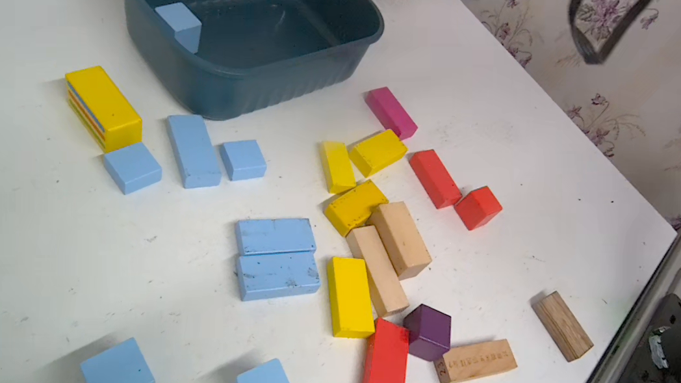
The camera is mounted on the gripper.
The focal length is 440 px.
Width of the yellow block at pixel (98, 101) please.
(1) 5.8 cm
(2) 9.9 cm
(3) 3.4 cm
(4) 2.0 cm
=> (3)
